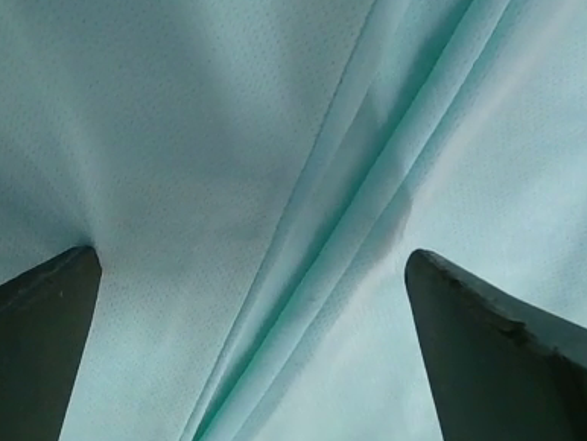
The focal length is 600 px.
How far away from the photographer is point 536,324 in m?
0.100

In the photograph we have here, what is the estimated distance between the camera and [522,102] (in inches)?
5.99

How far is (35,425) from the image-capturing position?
11.3 centimetres

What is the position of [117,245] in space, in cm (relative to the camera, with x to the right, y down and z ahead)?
(-4.5, 0.6, 14.8)

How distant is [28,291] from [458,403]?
8.4cm

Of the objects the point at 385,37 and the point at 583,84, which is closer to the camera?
the point at 385,37

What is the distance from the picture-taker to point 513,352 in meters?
0.093

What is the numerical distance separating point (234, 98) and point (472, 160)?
0.067 m

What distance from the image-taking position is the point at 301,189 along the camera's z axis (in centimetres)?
15.2

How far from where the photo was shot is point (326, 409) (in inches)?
8.14

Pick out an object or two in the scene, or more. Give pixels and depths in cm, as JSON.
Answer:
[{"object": "teal shirt", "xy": [146, 43], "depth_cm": 12.0}]

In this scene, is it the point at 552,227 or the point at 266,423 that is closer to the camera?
the point at 552,227

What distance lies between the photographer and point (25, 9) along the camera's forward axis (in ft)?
0.363

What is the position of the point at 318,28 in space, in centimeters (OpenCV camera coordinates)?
(0.5, -4.2, 12.8)

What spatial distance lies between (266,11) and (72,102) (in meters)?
0.046

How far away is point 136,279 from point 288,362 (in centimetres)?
5.9

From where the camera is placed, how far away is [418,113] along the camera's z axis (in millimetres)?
147

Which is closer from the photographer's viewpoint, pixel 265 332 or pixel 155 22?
pixel 155 22
